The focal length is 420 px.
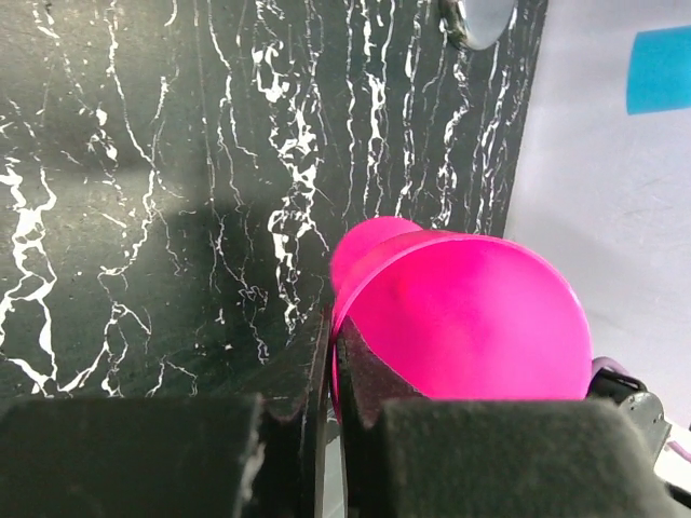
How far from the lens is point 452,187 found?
60.0 centimetres

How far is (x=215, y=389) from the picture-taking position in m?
0.39

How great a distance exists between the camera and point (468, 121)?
0.57 metres

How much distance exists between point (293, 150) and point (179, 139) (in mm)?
105

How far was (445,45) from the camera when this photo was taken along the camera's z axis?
483 millimetres

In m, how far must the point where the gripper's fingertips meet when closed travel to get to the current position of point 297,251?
0.27

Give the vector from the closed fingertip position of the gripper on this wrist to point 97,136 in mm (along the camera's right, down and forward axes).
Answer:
(-147, -96, 110)

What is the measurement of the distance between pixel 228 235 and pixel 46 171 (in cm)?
13.7

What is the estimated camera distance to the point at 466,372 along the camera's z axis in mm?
180

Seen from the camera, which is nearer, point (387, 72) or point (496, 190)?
point (387, 72)

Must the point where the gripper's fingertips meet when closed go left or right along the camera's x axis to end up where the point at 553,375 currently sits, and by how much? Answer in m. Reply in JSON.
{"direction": "right", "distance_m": 0.083}

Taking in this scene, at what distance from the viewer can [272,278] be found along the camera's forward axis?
40.4 cm

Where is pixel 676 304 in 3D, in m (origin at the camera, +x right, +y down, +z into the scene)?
(0.545, 0.069, 0.673)

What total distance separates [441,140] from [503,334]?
0.41 meters

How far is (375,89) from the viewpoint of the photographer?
16.67 inches

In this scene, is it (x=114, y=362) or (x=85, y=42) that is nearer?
(x=85, y=42)

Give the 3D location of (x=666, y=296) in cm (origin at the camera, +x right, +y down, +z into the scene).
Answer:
(53.4, 5.6, 67.9)

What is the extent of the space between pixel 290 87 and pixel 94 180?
17.1 centimetres

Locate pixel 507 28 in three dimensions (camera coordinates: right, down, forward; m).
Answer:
(0.233, -0.319, 0.572)

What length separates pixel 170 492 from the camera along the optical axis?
0.03 m

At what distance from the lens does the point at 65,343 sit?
0.930 feet

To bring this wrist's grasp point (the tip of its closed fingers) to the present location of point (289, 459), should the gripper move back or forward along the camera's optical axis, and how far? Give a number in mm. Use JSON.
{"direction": "back", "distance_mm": 97}

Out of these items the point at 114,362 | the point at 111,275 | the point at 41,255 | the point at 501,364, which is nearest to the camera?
the point at 501,364

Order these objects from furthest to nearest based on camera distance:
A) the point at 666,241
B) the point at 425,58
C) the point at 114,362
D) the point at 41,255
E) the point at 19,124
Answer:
the point at 666,241 > the point at 425,58 > the point at 114,362 > the point at 41,255 > the point at 19,124

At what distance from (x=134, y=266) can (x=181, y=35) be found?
0.526ft

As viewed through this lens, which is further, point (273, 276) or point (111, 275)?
point (273, 276)

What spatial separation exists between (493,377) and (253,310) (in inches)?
10.45
